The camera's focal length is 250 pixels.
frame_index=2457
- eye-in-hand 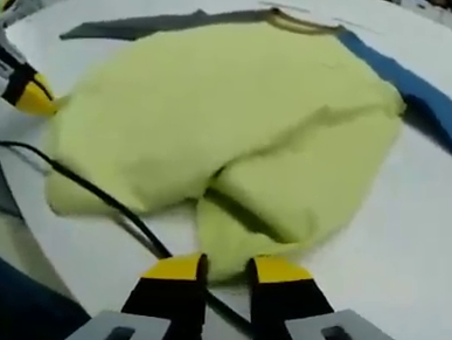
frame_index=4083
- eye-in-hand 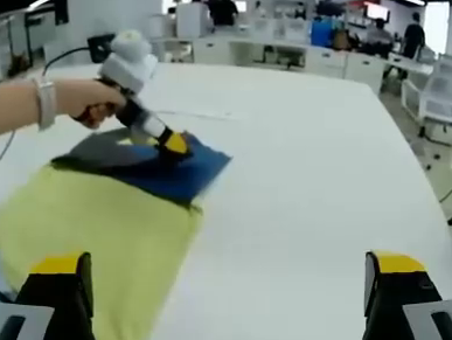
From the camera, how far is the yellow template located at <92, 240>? 293 mm.
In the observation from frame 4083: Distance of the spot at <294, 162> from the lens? 452 mm.
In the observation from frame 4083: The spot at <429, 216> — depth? 308 mm.
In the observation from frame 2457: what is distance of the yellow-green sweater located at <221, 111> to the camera 199 mm.
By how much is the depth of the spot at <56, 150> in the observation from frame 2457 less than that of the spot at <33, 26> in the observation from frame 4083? 4241 mm.
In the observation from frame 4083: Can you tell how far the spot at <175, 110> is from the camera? 662 mm.
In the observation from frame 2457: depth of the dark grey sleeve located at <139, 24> 387 mm.
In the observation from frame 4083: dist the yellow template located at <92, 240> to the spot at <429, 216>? 519 mm.
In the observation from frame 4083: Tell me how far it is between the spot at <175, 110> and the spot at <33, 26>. 7419 mm.
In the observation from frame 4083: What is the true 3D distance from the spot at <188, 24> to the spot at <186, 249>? 2631 mm.
